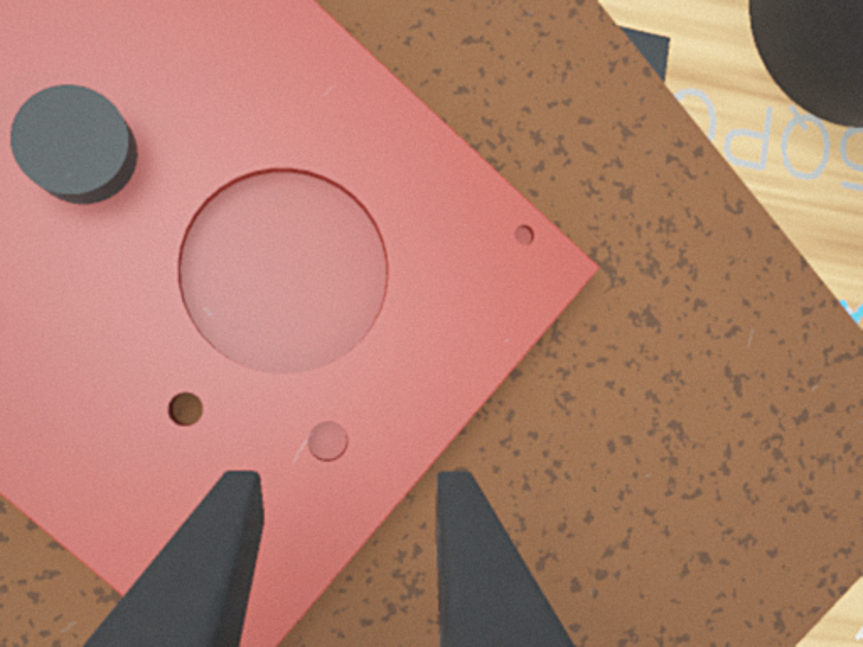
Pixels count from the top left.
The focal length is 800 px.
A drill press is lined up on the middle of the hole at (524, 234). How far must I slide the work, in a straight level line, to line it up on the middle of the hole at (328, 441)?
about 76 millimetres
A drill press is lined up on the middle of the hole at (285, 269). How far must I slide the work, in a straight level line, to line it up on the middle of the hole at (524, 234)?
about 65 millimetres
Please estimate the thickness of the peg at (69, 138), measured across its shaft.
about 26 millimetres
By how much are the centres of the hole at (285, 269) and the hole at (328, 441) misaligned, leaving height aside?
about 46 millimetres
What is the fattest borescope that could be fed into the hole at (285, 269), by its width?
about 54 millimetres
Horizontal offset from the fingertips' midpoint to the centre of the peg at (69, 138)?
about 101 millimetres
